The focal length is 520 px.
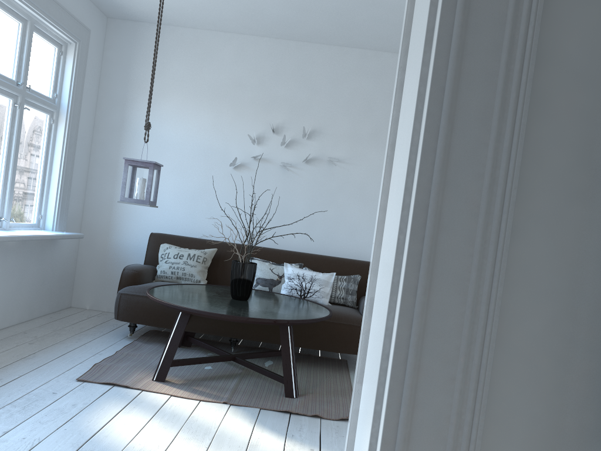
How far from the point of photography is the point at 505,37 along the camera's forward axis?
0.91 metres

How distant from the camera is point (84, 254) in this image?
5042mm

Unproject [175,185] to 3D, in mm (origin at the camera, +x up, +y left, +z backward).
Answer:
(473, 1198, -5001)

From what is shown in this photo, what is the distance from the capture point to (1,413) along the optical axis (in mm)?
2482

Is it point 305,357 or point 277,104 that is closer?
point 305,357

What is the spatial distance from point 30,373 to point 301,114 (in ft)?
10.4

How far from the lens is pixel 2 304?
3.92 meters

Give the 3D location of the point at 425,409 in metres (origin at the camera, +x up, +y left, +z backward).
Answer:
(-0.31, -0.22, -0.93)

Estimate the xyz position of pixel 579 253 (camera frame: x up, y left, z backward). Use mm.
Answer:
(-35, -518, -966)

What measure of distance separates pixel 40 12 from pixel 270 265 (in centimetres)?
260

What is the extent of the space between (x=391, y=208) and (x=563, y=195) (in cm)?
32

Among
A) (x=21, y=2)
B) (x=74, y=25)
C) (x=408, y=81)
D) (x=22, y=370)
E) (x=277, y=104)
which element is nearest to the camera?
(x=408, y=81)

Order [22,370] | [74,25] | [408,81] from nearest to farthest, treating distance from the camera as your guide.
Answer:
[408,81] < [22,370] < [74,25]

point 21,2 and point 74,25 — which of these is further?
point 74,25

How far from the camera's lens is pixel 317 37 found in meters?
4.78

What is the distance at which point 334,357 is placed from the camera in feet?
14.6

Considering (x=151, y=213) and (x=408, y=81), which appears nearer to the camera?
(x=408, y=81)

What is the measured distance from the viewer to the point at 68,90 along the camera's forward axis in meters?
4.40

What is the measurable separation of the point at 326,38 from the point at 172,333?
120 inches

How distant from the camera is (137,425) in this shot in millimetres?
2559

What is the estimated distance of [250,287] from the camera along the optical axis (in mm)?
3660

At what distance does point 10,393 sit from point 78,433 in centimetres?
63

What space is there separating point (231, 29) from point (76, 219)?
2.31 meters
